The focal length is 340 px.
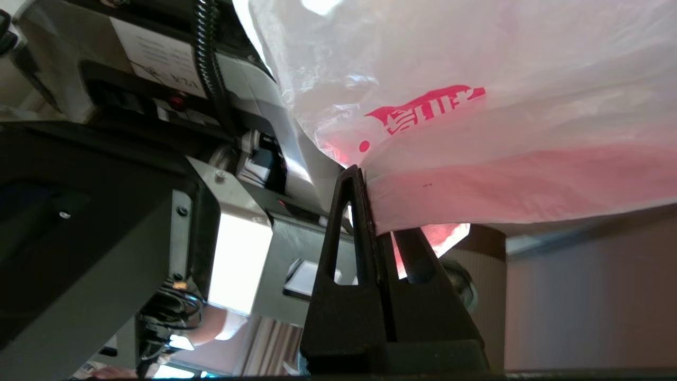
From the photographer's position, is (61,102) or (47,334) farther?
(61,102)

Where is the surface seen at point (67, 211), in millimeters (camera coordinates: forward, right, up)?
(363, -290, -23)

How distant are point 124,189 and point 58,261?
0.087 m

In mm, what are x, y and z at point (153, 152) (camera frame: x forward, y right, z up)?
(348, -189, 38)

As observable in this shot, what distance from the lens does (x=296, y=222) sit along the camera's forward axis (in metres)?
0.329

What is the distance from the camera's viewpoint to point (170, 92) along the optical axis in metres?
0.436

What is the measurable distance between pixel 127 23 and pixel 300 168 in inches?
10.61

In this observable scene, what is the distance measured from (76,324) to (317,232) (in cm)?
19.3

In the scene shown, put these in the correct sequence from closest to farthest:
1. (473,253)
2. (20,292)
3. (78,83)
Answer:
(20,292) < (78,83) < (473,253)

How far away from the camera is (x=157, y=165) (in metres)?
0.335

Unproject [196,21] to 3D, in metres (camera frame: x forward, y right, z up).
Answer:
(0.316, -0.132, 0.156)

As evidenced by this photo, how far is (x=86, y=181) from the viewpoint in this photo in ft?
0.966

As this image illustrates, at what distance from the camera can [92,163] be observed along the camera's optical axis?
12.34 inches

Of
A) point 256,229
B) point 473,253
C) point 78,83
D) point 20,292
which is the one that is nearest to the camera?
point 20,292

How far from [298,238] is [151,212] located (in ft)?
0.430

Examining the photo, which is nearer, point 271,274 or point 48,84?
point 271,274

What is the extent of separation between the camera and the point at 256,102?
0.413 metres

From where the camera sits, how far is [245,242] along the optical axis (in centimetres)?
33.6

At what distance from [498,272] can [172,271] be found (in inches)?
35.65

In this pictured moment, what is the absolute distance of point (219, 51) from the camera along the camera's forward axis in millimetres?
352

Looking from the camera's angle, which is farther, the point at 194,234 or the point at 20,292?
the point at 194,234

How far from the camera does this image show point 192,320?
1.403ft

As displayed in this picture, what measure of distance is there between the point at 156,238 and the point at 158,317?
15.3cm
